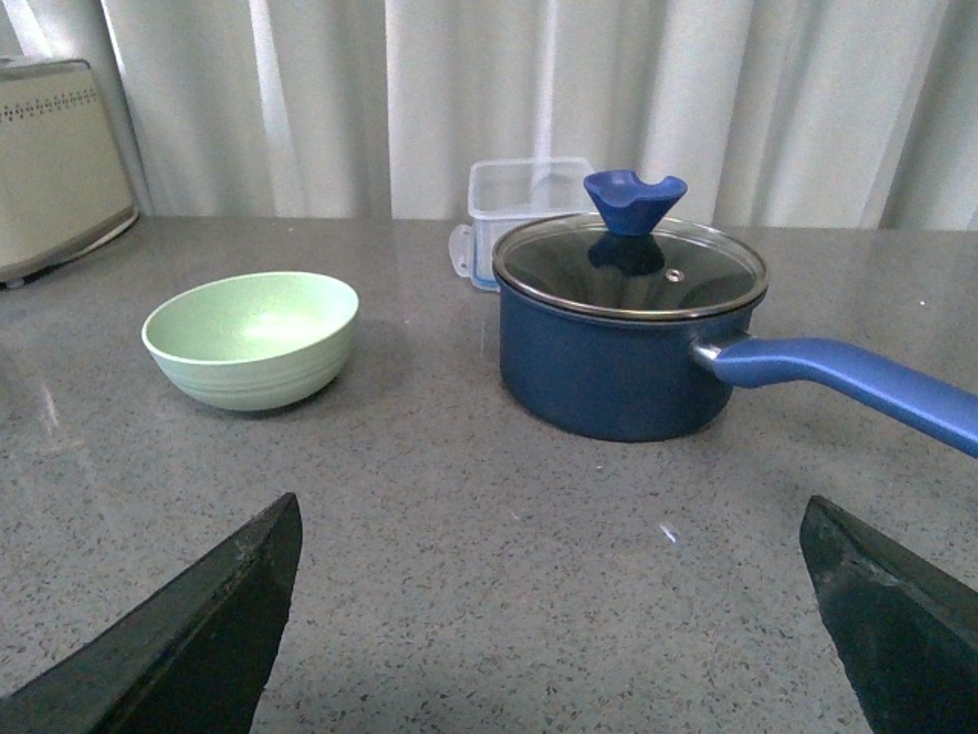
jaw tips to the green bowl @ 252,338 forward along the gripper's axis: 12.7 inches
left or right from the jaws to the green bowl @ 252,338: left
